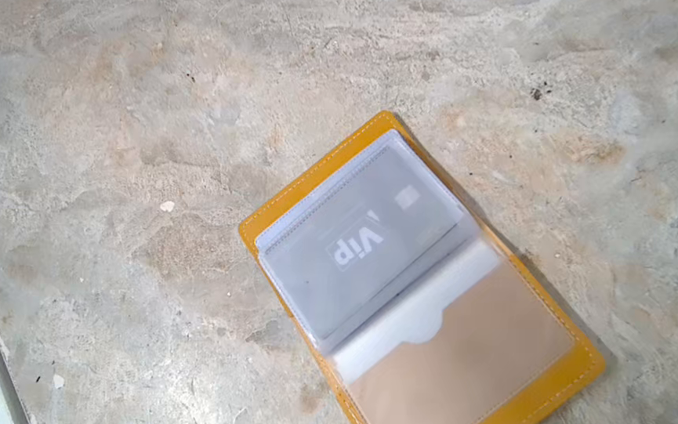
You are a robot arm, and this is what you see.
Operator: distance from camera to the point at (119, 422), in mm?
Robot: It's 279 mm away.
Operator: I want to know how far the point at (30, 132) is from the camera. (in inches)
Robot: Looks like 14.3 in.
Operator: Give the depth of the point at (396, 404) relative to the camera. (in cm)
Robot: 24.4 cm.
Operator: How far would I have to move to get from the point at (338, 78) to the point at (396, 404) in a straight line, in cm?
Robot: 17.5 cm
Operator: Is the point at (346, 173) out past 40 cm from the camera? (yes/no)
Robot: no
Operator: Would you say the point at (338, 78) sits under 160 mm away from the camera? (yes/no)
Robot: no
